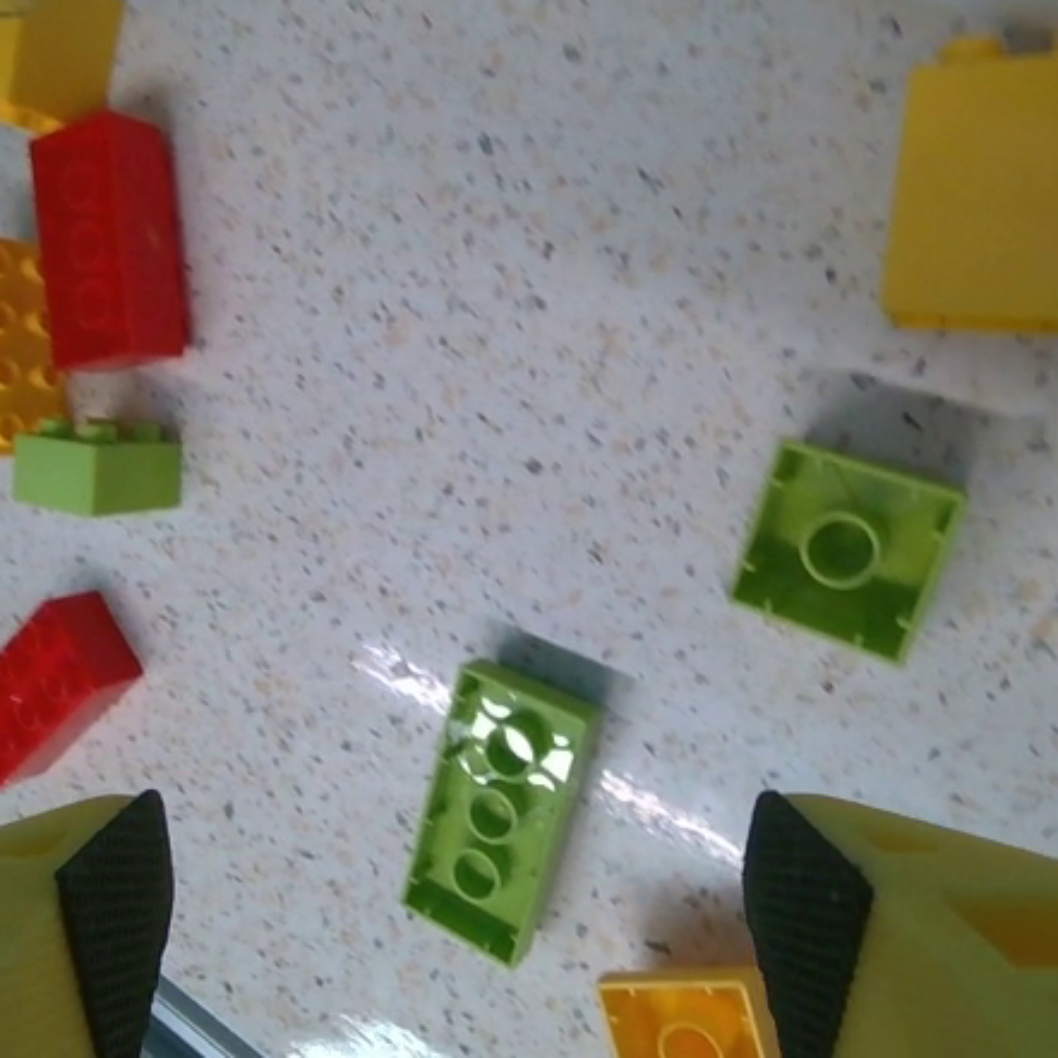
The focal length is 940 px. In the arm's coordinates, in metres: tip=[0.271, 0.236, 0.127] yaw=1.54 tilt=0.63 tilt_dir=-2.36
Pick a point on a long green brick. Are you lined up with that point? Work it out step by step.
Long green brick: pixel (500, 807)
Spot straight below the gripper: (721, 633)
Offset right in the image ≈ -0.049 m
Offset up in the image ≈ -0.043 m
Image right, in the arm's axes = (cos(yaw), sin(yaw)) = (cos(1.54), sin(1.54)) = (0.031, 1.000)
Image up, in the arm's axes = (-sin(yaw), cos(yaw)) = (-1.000, 0.031)
Move = offset right × image right + offset up × image up = -0.049 × (0.031, 1.000) + (-0.043) × (-1.000, 0.031) = (0.041, -0.050) m
Goal = tip + move = (0.271, 0.236) + (0.041, -0.050) = (0.312, 0.186) m
Length of the move = √(0.041² + (-0.050)²) = 0.065 m
Lined up (within 0.02 m)? 0.065 ≥ 0.02, so no
